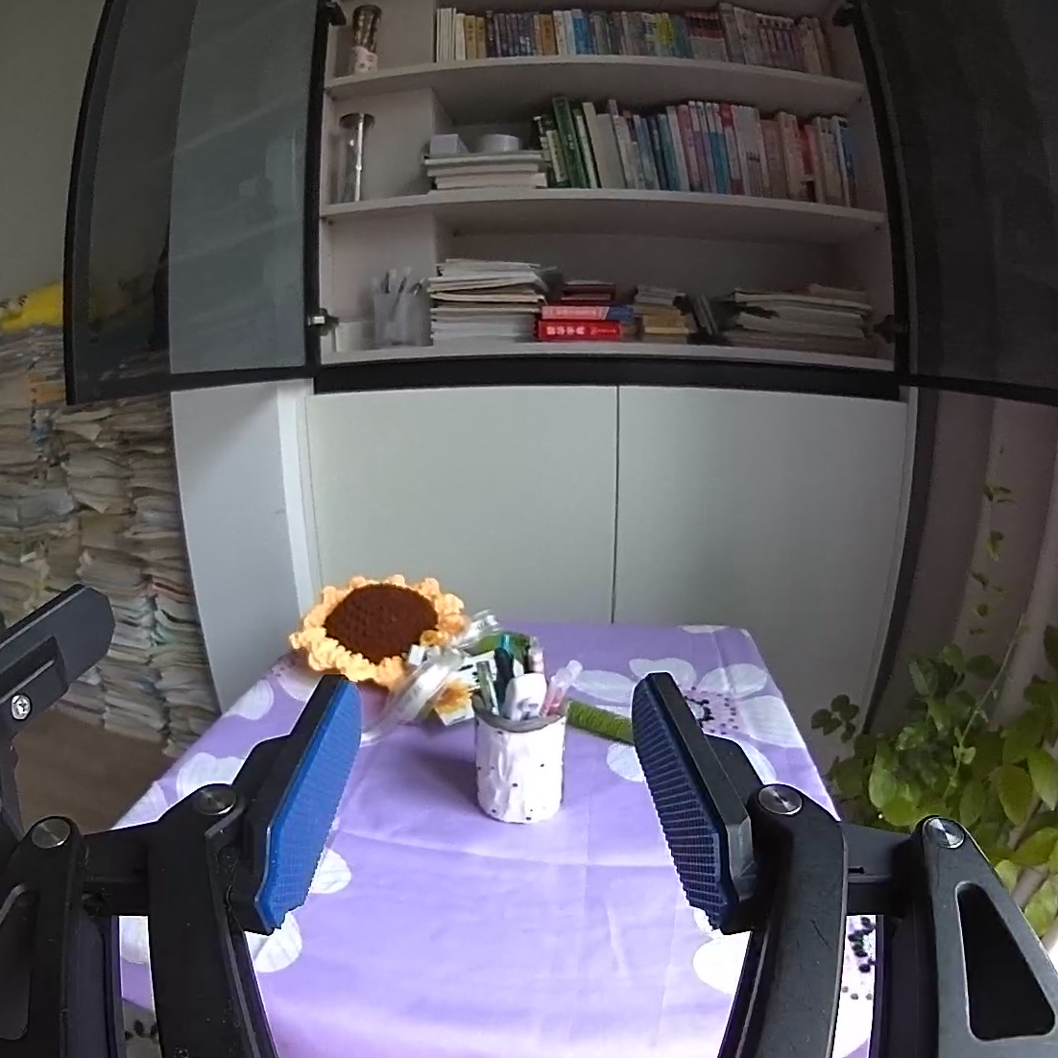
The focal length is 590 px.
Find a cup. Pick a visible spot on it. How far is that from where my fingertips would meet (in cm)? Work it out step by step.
Where the fingertips would meet: at (503, 694), depth ≈ 12.9 cm
Cup: at (516, 752), depth ≈ 40.2 cm
Forward = object depth - fingertip depth = 40.2 - 12.9 = 27.3 cm
Right of the fingertips ≈ 1.2 cm
Down from the fingertips ≈ 12.1 cm
Distance = sqrt(forward^2 + right^2 + down^2) = sqrt(27.3^2 + 1.2^2 + 12.1^2) = 29.9 cm
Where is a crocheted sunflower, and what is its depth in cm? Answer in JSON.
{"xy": [362, 626], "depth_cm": 63.3}
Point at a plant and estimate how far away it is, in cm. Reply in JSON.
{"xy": [971, 769], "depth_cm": 49.6}
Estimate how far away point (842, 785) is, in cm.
68.4
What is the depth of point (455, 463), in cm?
95.0
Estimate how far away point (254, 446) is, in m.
0.924
